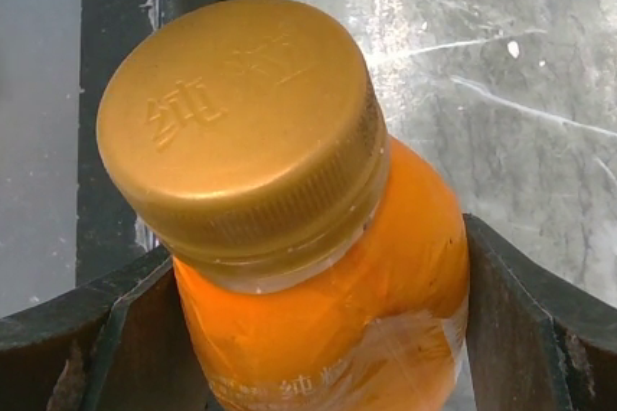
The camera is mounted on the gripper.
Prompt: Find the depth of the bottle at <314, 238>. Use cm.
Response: 7.9 cm

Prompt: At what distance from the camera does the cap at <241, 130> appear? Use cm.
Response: 7.2 cm

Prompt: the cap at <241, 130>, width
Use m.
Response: 0.035 m

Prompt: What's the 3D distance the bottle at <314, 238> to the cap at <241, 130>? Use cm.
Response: 1.8 cm

